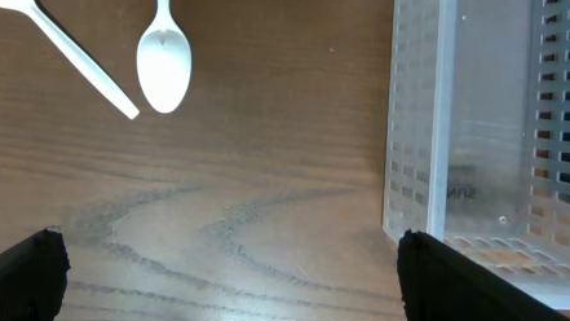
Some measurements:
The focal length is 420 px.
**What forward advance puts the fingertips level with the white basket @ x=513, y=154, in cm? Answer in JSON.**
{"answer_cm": 19.0}

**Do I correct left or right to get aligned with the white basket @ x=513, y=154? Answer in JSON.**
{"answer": "right"}

